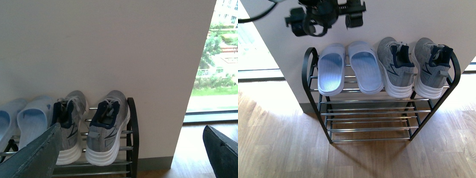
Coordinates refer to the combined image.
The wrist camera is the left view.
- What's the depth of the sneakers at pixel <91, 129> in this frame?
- About 439 millimetres from the camera.
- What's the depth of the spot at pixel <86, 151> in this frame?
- About 452 millimetres from the camera.
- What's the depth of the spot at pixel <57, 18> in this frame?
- About 487 millimetres from the camera.
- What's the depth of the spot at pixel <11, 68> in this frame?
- About 561 millimetres from the camera.
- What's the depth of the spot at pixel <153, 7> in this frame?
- About 484 millimetres from the camera.
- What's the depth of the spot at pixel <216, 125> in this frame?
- About 1329 millimetres from the camera.
